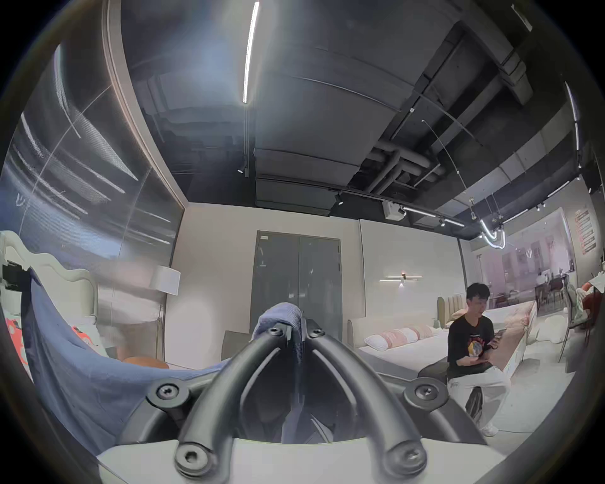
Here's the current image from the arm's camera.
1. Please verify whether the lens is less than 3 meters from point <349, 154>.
Yes.
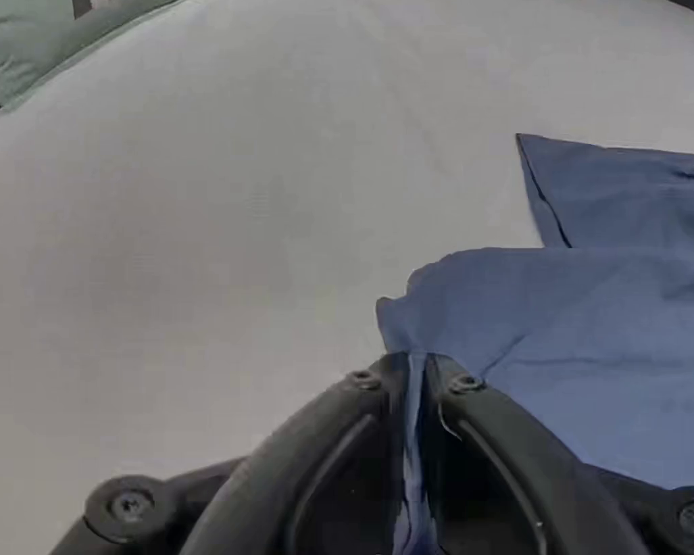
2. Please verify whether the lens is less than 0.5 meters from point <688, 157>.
Yes.
